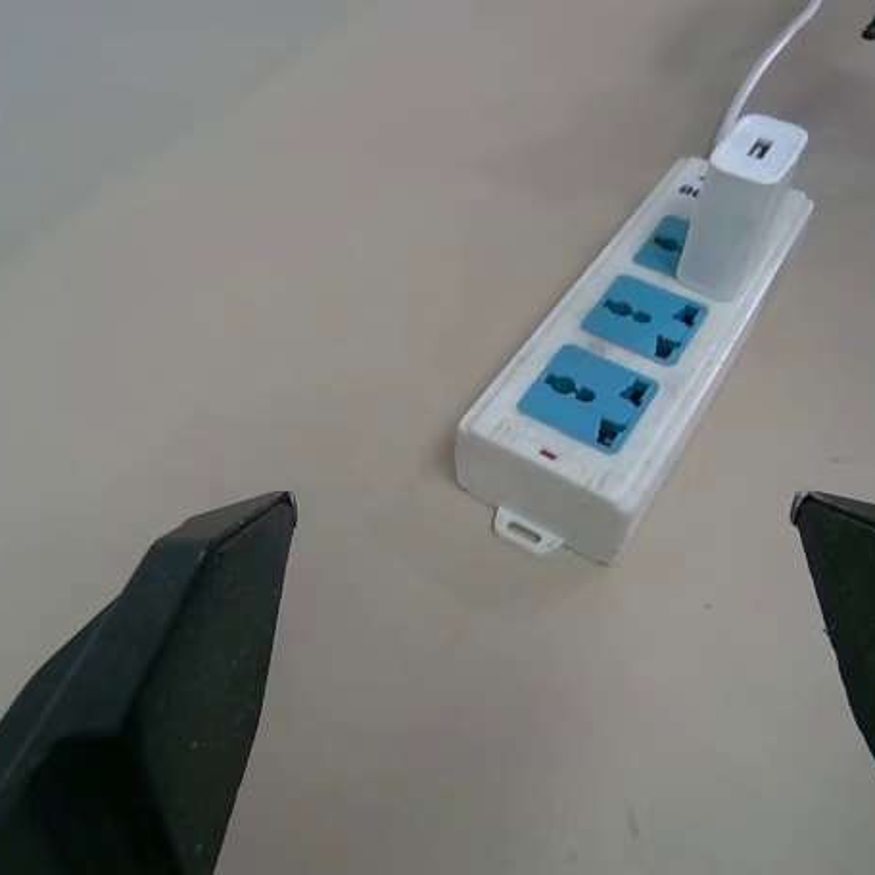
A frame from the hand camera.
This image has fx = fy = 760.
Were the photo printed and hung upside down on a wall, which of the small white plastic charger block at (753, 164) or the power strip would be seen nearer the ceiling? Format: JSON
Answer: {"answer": "the power strip"}
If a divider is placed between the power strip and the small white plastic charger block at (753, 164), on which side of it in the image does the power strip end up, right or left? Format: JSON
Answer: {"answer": "left"}
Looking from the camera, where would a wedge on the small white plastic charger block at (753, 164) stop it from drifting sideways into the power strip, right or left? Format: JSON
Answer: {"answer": "left"}
